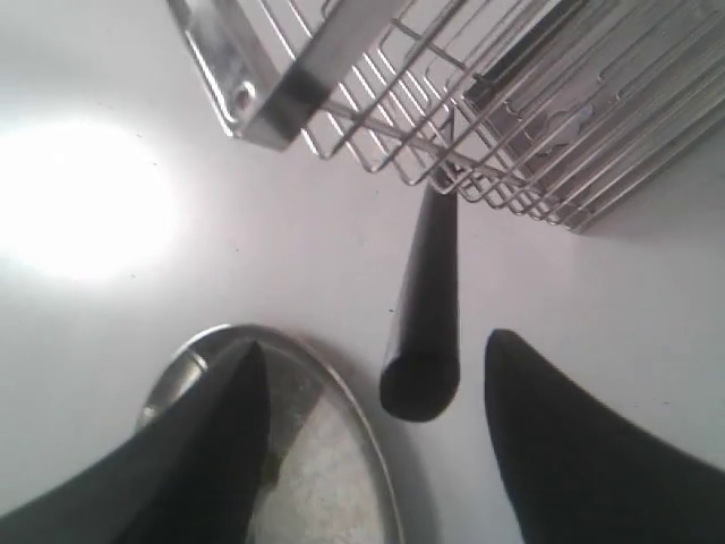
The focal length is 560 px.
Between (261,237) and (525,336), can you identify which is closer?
(525,336)

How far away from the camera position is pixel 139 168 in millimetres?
523

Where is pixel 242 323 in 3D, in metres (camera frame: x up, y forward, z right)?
(-0.055, 0.405, -0.086)

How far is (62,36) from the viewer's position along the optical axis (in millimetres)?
672

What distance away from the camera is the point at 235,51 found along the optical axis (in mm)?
135

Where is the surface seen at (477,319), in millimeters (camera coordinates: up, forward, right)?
(-39, 302, 63)

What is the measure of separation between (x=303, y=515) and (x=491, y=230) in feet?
0.666

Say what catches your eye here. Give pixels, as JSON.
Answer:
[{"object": "knife", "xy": [423, 299]}]

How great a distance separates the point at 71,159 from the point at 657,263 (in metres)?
0.572

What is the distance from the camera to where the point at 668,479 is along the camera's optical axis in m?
0.066

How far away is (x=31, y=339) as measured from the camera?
22.71 inches

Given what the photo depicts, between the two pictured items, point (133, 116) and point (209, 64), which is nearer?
point (209, 64)

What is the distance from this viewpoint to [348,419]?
329 millimetres

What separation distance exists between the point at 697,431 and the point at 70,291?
529 mm

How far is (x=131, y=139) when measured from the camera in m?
0.540

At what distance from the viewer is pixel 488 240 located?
30.6 centimetres

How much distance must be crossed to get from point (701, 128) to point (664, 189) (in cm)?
3.2

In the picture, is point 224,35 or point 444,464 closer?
point 224,35
